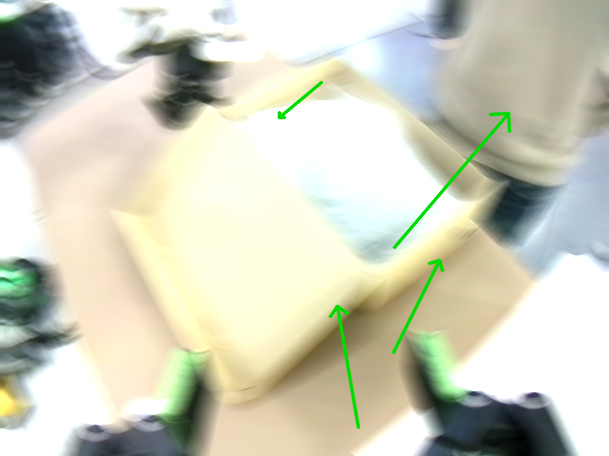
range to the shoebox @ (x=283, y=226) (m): 0.443
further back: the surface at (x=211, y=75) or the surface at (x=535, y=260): surface at (x=535, y=260)
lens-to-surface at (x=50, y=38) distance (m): 2.375
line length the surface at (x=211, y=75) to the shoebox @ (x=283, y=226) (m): 0.277
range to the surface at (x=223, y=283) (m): 0.479
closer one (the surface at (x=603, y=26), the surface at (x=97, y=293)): surface at (x=603, y=26)
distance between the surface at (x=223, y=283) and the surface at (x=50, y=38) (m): 3.151
